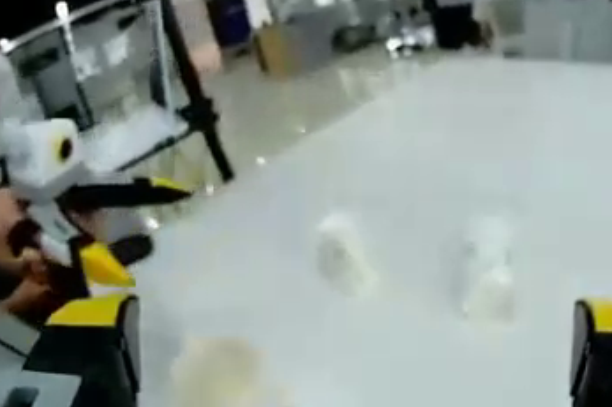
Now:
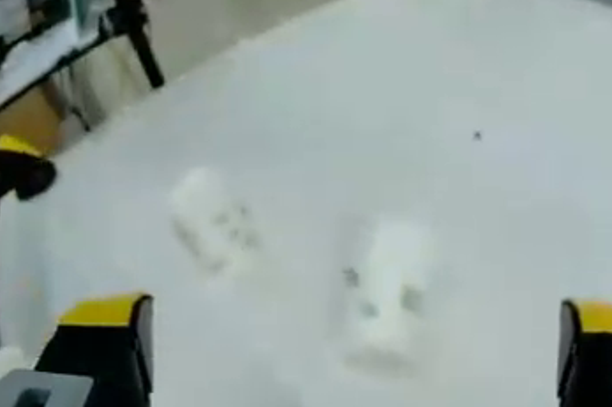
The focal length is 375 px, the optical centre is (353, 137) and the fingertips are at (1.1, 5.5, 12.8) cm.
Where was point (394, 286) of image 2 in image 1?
[499, 250]
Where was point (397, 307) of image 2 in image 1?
[503, 263]
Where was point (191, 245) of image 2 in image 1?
[331, 270]
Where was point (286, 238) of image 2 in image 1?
[402, 256]
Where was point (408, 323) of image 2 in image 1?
[511, 272]
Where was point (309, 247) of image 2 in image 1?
[421, 258]
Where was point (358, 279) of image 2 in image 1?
[474, 251]
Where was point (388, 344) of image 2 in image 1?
[502, 288]
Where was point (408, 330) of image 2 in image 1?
[512, 277]
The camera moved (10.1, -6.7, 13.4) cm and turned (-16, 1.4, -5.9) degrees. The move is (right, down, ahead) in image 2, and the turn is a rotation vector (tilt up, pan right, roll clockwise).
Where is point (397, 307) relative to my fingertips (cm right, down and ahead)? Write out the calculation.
Match in image 1: (503, 263)
Lens distortion: large, but it has little effect on this depth
Corrected for the turn = (503, 263) rotated by (16, -1.4, 5.9) degrees = (477, 167)
Disparity in y = 167 - 307 = -140 px
Pixels from centre = 167 - 137 = 30 px
Depth = (focal length * move down - pixels from centre * move ahead) / disparity = (375 * (-6.7) - 30 * 13.4) / (-140) = (-2512.5 - 402) / (-140) = -2914.5 / (-140) = 20.8 cm
Right of the camera ≈ 2.7 cm
Down from the camera ≈ 10.2 cm
Offset = (right, down, depth) - fingertips = (2.7, 10.2, 20.8) - (1.1, 5.5, 12.8) = (1.6, 4.7, 8.0) cm
Would closing now pinch that exact spot? no
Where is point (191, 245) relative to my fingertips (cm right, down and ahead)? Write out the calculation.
Match in image 1: (331, 270)
Lens distortion: too large to triangulate
Depth by eye ≈ 28.0 cm
Right of the camera ≈ -13.4 cm
Down from the camera ≈ 9.0 cm
Offset = (right, down, depth) - fingertips = (-13.4, 9.0, 28.0) - (1.1, 5.5, 12.8) = (-14.5, 3.5, 15.2) cm
Would closing now pinch that exact spot? no
